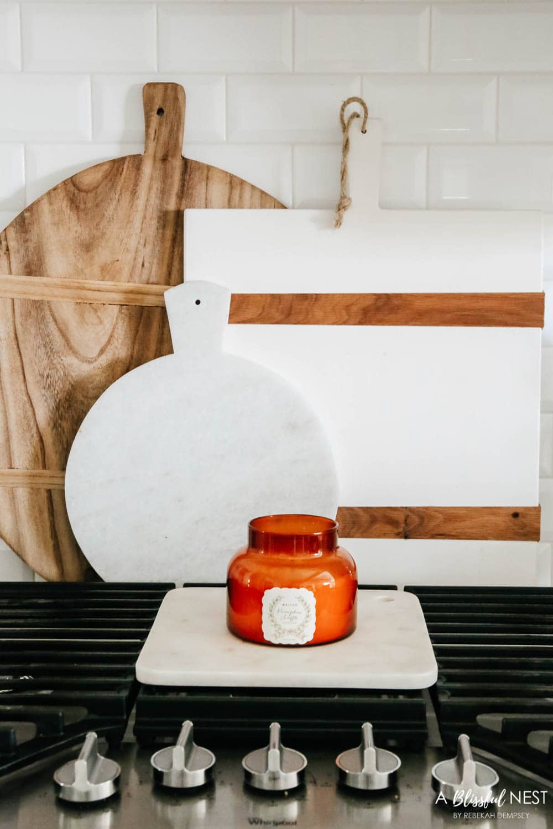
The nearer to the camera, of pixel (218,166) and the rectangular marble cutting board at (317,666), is the rectangular marble cutting board at (317,666).
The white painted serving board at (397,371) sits 119.5 centimeters from the camera.
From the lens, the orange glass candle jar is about 94.0 centimeters away.
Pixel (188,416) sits 118.7 centimeters from the camera.
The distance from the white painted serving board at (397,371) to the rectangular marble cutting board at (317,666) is 38.0 centimeters.
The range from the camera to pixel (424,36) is 118.6 centimeters.
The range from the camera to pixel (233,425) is 118.7 centimeters.
